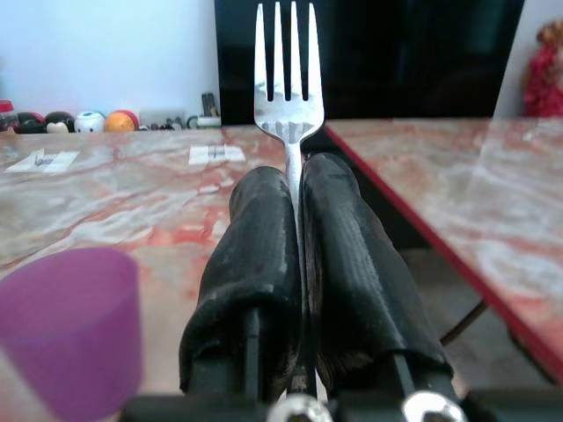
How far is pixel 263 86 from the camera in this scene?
0.122m

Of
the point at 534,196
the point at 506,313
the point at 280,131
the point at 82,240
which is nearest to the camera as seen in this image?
the point at 280,131

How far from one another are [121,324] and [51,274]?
2.31 inches

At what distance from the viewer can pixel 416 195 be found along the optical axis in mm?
516

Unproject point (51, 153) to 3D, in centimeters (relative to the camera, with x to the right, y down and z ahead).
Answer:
(-44.8, -10.3, 69.6)

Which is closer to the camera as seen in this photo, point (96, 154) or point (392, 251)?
point (392, 251)

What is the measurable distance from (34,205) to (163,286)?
0.287 meters

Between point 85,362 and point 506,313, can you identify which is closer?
point 85,362

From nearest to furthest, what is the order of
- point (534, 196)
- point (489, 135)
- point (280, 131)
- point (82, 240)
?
point (280, 131), point (82, 240), point (534, 196), point (489, 135)

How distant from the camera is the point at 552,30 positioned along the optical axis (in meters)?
1.301

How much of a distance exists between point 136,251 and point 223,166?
0.280 meters

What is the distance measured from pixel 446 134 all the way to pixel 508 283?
1.881 feet

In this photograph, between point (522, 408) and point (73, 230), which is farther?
point (73, 230)

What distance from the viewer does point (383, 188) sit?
0.551m

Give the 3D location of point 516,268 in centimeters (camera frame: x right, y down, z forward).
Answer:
(24.7, 6.5, 36.1)

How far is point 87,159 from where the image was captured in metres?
0.667

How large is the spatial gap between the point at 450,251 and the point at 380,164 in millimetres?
265

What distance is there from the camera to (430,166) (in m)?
0.625

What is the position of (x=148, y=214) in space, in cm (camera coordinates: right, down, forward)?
(-17.4, 1.3, 47.2)

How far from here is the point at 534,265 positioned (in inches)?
14.49

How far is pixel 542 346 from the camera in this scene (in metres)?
0.277

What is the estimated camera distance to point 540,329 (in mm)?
290

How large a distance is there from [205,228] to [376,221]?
1.264ft
